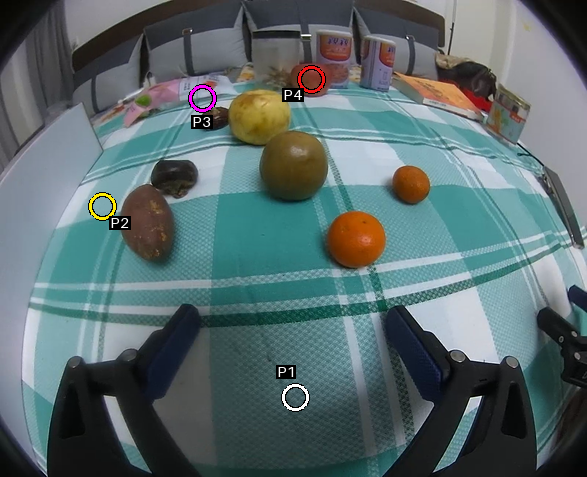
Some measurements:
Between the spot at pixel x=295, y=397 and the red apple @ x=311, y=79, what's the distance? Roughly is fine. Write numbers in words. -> thirty-eight centimetres
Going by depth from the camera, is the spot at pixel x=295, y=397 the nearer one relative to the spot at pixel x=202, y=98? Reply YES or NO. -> YES
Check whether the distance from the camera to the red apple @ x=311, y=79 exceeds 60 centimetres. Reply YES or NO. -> NO
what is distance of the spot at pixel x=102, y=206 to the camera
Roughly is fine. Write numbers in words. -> seventeen centimetres
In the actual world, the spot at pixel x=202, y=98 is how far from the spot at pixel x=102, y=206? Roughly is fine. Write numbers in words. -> twenty-six centimetres
